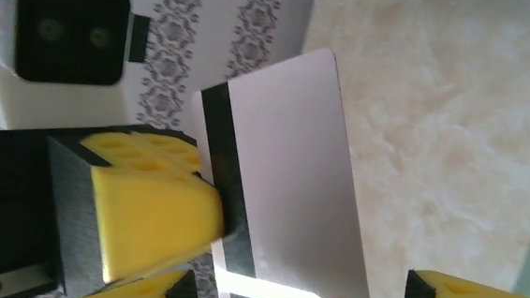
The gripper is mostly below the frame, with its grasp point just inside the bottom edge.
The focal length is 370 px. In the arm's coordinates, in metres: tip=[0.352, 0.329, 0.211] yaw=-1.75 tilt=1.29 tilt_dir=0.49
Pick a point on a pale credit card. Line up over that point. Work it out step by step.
Pale credit card: at (290, 201)
Where the gripper would land: (302, 288)
Gap right in the picture ≈ 0.006 m (measured in the arm's xy plane; from this camera angle, the point appears left of the landing spot)
Gap up in the picture ≈ 0.020 m
Picture right, in the arm's axes = (cos(yaw), sin(yaw)) = (cos(-1.75), sin(-1.75)) = (-0.178, -0.984)
Picture up, in the arm's axes = (-sin(yaw), cos(yaw)) = (0.984, -0.178)
Move = gap right * picture right + gap up * picture up = 0.006 * (-0.178, -0.984) + 0.020 * (0.984, -0.178) = (0.019, -0.009) m
New position = tip + move = (0.352, 0.329) + (0.019, -0.009) = (0.371, 0.320) m
Distance to move = sqrt(0.019^2 + (-0.009)^2) = 0.021 m
Lined up already (within 0.02 m)? 0.021 >= 0.02, so no
